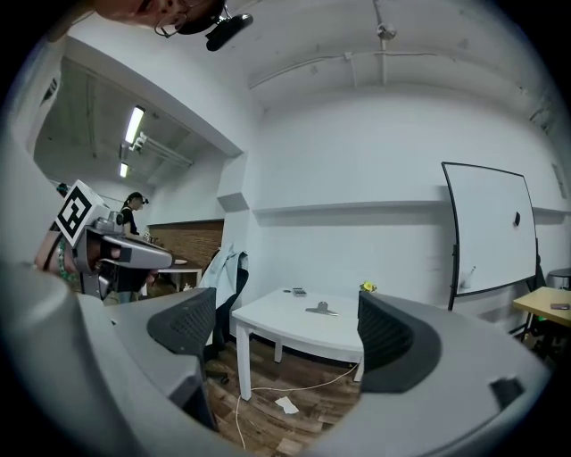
From the look of it, pixel (181, 211) is 225 cm from the camera.
Pixel (194, 281) lies at a distance from the table at (276, 325) of about 206 cm.
Of the table at (276, 325) and pixel (255, 172), the one nearer the lens is the table at (276, 325).
Between pixel (294, 222) and the clip at (318, 309), the object deeper in the scene is pixel (294, 222).
The depth gap between pixel (251, 181) and the farther pixel (178, 204) is 100 cm.
